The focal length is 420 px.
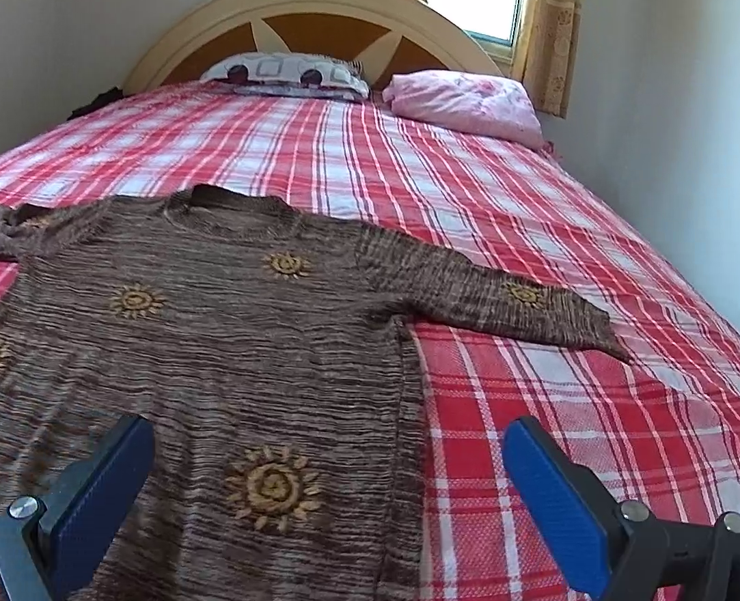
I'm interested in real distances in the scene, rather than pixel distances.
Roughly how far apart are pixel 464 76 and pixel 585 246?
43.97 inches

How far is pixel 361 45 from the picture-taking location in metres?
1.587

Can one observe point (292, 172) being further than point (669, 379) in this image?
Yes

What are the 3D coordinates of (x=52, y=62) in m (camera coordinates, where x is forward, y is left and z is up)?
(1.434, 1.600, 1.244)

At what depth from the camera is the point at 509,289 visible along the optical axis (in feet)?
1.520

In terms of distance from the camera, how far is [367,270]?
442 millimetres

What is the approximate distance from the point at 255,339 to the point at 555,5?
6.517ft

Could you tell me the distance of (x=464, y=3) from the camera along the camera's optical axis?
1568 mm

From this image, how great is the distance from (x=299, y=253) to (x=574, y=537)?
41.9cm

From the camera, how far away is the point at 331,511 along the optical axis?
21.9 cm

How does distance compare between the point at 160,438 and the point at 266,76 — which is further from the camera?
the point at 266,76

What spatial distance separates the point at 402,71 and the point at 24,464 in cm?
188.3

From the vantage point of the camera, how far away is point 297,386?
0.292 metres

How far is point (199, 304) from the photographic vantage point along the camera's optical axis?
36.1 centimetres

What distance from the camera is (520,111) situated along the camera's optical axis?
1.358 m

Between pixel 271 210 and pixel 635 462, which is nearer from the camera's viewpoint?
pixel 635 462

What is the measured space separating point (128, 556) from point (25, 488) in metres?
0.084

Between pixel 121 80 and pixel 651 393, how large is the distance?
2281 millimetres

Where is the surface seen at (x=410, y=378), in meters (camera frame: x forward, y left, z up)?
(0.305, -0.030, -0.057)

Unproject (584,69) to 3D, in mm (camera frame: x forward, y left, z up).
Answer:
(1674, -1105, 1139)

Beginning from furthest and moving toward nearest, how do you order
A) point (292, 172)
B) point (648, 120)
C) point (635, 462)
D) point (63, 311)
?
point (648, 120)
point (292, 172)
point (63, 311)
point (635, 462)

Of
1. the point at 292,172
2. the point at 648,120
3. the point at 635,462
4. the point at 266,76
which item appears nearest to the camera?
the point at 635,462

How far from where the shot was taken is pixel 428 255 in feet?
1.627
